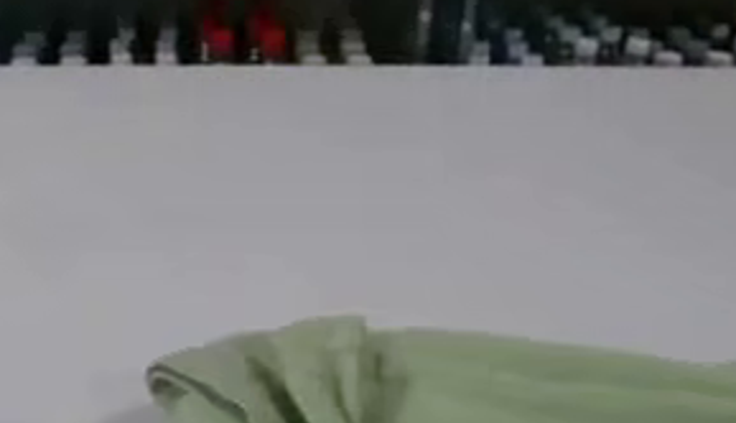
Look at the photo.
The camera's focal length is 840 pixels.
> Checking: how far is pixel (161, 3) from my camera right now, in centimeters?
126.2 cm
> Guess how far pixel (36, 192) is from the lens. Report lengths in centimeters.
38.5 cm
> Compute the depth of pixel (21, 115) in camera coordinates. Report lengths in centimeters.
44.5 cm
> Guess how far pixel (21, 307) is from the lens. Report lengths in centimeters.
31.6 cm
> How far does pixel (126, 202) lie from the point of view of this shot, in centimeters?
38.3 cm
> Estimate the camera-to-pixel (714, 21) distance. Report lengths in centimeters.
136.7 cm
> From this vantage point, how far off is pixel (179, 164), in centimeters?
41.4 cm
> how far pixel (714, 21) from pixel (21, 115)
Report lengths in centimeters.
117.3 cm
